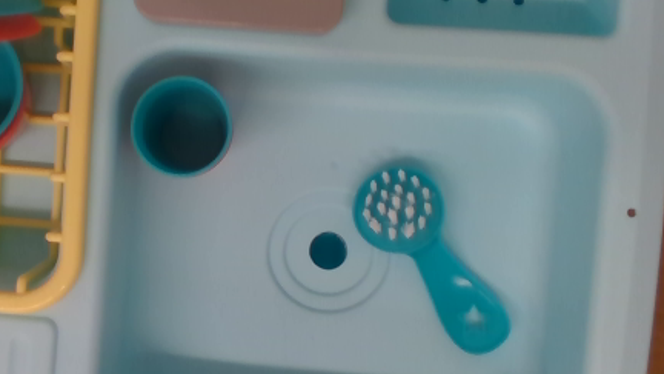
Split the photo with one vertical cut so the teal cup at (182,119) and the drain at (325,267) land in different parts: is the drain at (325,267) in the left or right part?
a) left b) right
b) right
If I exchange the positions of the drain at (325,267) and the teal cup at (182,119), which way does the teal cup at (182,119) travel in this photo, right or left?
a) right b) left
a) right
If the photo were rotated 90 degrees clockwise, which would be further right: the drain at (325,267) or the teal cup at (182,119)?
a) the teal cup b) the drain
a) the teal cup
